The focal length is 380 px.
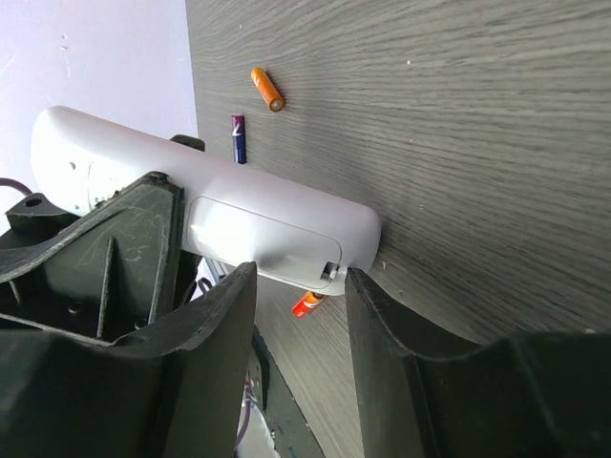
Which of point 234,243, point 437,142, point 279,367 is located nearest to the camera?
point 437,142

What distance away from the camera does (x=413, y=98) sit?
0.126m

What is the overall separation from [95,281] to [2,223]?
0.567 metres

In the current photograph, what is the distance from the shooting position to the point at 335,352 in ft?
0.712

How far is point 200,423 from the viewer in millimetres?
72

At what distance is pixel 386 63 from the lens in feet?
0.449

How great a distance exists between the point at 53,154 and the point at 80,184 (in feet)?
0.047

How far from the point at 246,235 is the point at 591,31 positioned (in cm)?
11.3

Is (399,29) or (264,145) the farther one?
(264,145)

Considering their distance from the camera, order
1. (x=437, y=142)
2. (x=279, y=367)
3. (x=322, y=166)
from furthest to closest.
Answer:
(x=279, y=367), (x=322, y=166), (x=437, y=142)

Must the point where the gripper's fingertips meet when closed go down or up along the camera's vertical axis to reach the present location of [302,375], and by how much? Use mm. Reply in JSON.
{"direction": "down", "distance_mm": 92}

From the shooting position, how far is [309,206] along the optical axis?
144mm

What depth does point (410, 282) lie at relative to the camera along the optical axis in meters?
0.141

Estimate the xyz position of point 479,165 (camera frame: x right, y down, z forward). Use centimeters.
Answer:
(4.9, -1.8, 10.5)

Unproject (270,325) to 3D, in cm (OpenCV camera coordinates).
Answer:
(-3.3, 8.9, 34.2)

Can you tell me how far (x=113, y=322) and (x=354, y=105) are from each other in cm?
14.0

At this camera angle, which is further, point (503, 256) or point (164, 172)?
point (164, 172)

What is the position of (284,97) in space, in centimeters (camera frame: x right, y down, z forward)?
(-1.4, -8.2, 23.3)

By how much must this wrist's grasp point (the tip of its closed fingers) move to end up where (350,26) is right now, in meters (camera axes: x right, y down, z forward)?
(0.021, -0.102, 0.005)

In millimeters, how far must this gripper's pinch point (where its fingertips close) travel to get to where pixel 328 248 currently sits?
17

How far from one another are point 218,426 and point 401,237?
0.091 m

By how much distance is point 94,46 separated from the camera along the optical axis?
540mm

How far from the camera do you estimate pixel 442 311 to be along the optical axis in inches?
5.03

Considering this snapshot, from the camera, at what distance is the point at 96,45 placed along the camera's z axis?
0.540 metres

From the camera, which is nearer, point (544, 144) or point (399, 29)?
point (544, 144)

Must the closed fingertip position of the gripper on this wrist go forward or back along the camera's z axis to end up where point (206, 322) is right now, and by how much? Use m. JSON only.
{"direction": "back", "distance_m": 0.064}

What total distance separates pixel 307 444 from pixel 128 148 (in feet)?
0.840
